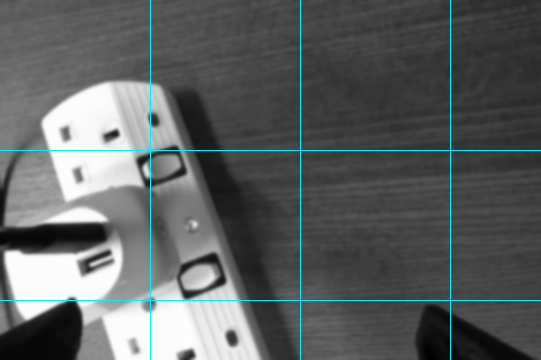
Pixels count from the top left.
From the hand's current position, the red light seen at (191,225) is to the left.
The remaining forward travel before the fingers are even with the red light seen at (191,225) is 7.2 centimeters.
